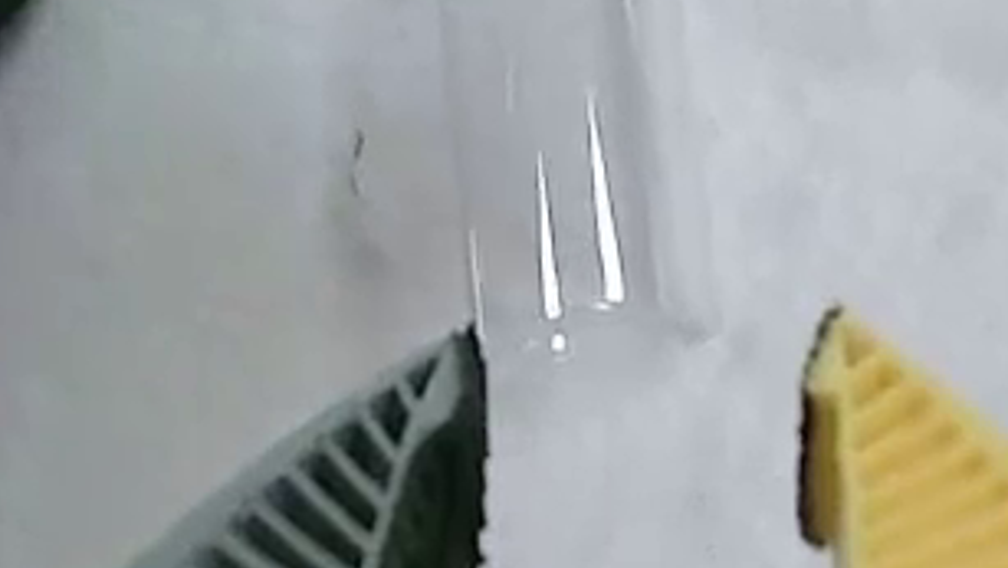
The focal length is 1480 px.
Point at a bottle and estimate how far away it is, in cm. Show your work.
Location: (559, 18)
Endpoints: (446, 43), (675, 21)
Apparent size = √((675 - 446)² + (43 - 21)²) = 230 px
True size ≈ 4.3 cm
Distance = focal length × true size / apparent size = 1480 × 4.3 / 230 = 27.7 cm
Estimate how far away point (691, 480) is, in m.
0.24
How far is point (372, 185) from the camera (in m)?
0.27
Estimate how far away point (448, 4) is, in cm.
27.4
